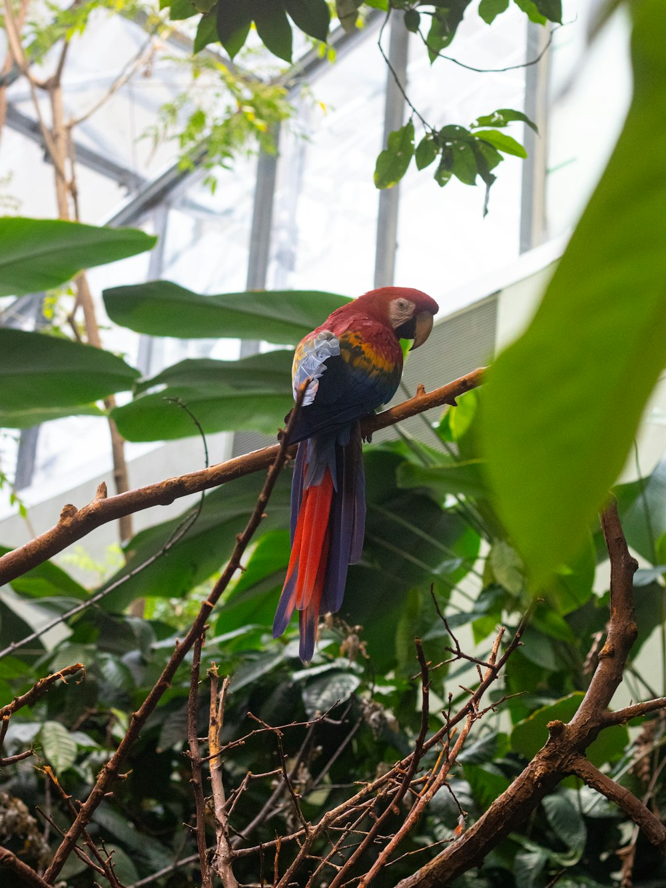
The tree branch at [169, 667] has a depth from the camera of 217.1 cm.
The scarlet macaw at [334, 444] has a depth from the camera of 277.0 cm.
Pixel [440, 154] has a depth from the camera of 341.0 cm.
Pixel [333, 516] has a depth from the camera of 263.3 cm.
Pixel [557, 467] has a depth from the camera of 119.9 cm.
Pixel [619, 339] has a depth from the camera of 121.0 cm.
